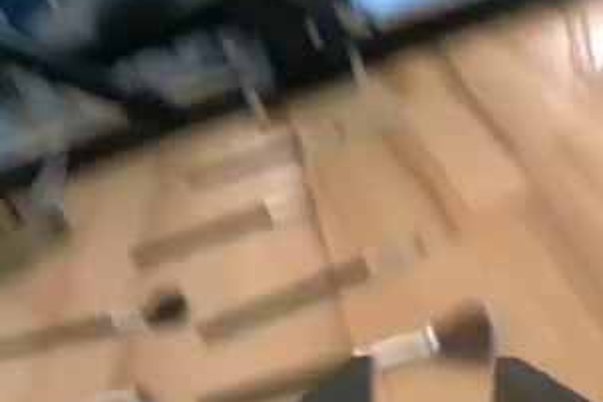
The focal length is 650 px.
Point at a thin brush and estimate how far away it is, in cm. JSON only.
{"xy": [385, 259], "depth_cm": 38.3}
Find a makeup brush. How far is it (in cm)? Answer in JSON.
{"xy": [132, 319], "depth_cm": 40.8}
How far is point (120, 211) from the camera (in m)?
0.541
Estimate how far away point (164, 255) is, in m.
0.462
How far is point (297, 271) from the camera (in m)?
0.400
